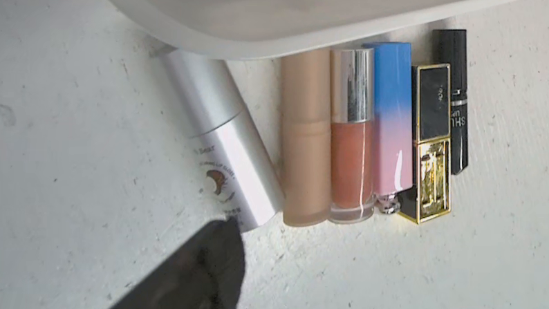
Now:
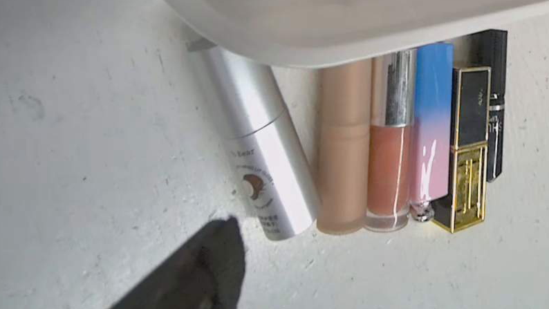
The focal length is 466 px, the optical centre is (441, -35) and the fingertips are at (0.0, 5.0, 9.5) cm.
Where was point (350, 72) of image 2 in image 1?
[309, 73]
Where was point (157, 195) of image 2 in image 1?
[126, 195]
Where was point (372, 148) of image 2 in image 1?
[334, 143]
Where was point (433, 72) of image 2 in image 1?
[392, 70]
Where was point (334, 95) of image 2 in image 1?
[294, 95]
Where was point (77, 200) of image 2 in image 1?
[48, 200]
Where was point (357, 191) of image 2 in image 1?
[321, 185]
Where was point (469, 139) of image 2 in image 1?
[431, 134]
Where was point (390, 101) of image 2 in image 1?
[349, 99]
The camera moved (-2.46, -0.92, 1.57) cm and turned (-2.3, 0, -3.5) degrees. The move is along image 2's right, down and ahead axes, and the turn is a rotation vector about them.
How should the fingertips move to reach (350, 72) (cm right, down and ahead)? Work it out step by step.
Match in image 1: (309, 73)
Lens distortion: small
With the camera's turn undone = (309, 73) rotated by (2.3, 0, 3.5) degrees = (304, 45)
Parallax in x = 304 − 350 = -46 px
Pixels from centre = 304 − 441 = -137 px
Depth = (focal length × move right − pixels from centre × move ahead) ÷ parallax = (466 × (-2.46) − (-137) × 1.57) ÷ (-46) = (-1146.36 − (-215.09)) ÷ (-46) = -931.27 ÷ (-46) = 20.2 cm
Right of the camera ≈ -4.0 cm
Down from the camera ≈ 4.4 cm
Offset = (right, down, depth) − fingertips = (-4.0, 4.4, 20.2) − (0.0, 5.0, 9.5) = (-4.0, -0.6, 10.7) cm
Would the fingertips close on that exact spot? no
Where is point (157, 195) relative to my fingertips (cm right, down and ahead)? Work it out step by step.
Match in image 1: (126, 195)
Lens distortion: small
With the camera's turn undone = (126, 195) rotated by (2.3, 0, 3.5) degrees = (119, 153)
Parallax in y = 153 − 195 = -42 px
Pixels from centre = 153 − (-35) = 188 px
Depth = (focal length × move down − pixels from centre × move ahead) ÷ parallax = (466 × (-0.92) − 188 × 1.57) ÷ (-42) = (-428.72 − 295.16) ÷ (-42) = -723.88 ÷ (-42) = 17.2 cm
Right of the camera ≈ -10.6 cm
Down from the camera ≈ 8.0 cm
Offset = (right, down, depth) − fingertips = (-10.6, 8.0, 17.2) − (0.0, 5.0, 9.5) = (-10.6, 3.0, 7.7) cm
Would the fingertips close on that exact spot? no
